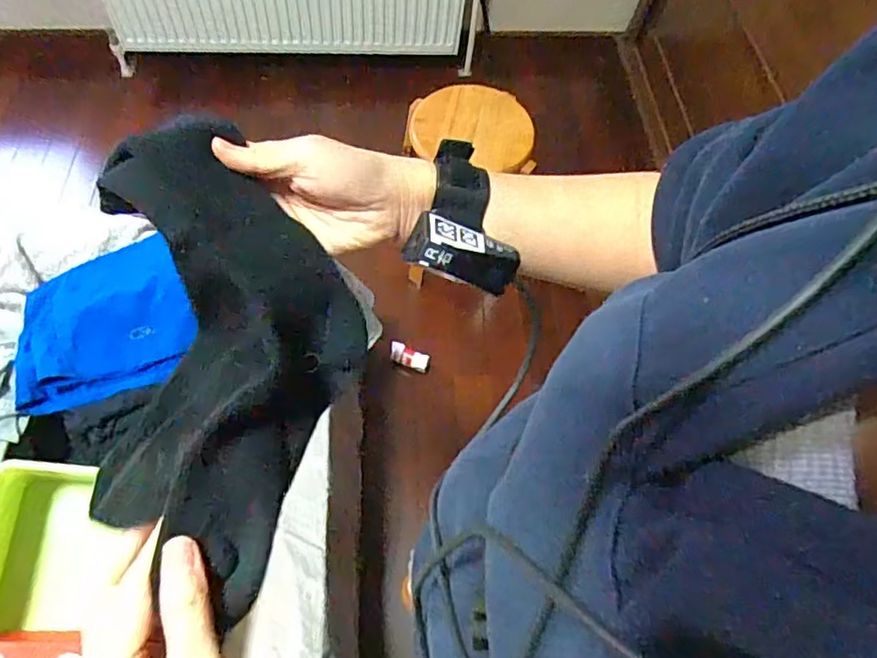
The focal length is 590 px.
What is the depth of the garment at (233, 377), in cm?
30.9
